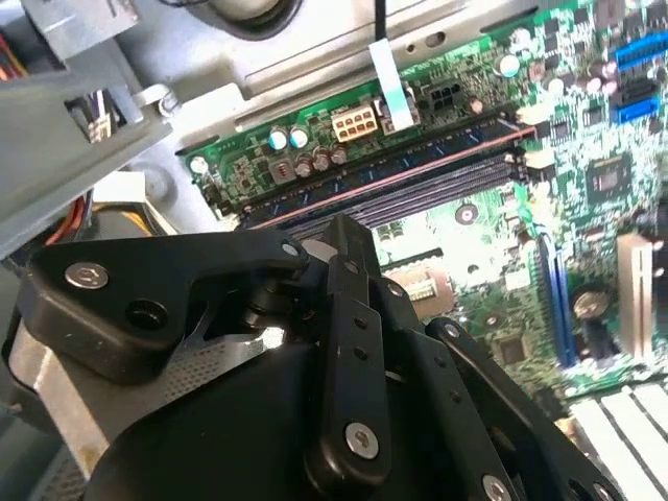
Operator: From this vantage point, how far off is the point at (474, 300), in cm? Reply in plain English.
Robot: Relative to the camera, the point at (474, 300) sits at a depth of 24 centimetres.
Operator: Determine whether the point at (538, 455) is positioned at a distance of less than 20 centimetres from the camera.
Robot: Yes
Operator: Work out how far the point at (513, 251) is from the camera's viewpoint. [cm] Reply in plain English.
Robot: In camera coordinates, the point at (513, 251) has a depth of 23 centimetres.
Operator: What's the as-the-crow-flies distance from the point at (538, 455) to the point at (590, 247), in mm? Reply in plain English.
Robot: The point at (538, 455) and the point at (590, 247) sit about 180 millimetres from each other.
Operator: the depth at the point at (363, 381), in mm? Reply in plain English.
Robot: The point at (363, 381) lies at roughly 74 millimetres from the camera.
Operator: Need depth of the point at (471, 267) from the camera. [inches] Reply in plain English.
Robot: The point at (471, 267) appears at a camera distance of 9 inches.
